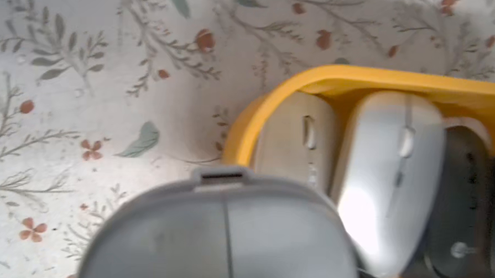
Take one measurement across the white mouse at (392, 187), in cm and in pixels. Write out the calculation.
True size ~ 5.6 cm
Opposite edges: (334, 172), (434, 199)
Size in the image = sqrt((434 - 334)**2 + (199 - 172)**2) = 104 px
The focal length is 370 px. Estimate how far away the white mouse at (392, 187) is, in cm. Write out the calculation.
Distance from the camera = focal length * true size / size in the image = 370 * 5.6 / 104 = 19.9 cm
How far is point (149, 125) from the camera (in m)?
0.215
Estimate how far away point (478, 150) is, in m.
0.220
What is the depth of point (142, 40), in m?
0.205
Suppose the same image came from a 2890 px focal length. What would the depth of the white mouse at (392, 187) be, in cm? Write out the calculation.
Distance from the camera = focal length * true size / size in the image = 2890 * 5.6 / 104 = 155.6 cm
